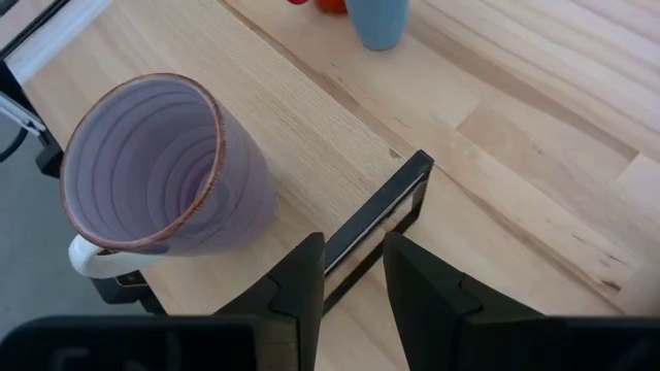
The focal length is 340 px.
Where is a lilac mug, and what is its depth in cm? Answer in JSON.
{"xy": [168, 190], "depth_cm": 21.2}
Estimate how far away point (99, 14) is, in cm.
33.6
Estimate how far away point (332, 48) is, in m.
0.443
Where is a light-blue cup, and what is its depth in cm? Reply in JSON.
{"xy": [376, 36], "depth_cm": 38.8}
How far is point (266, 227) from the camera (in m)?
0.230
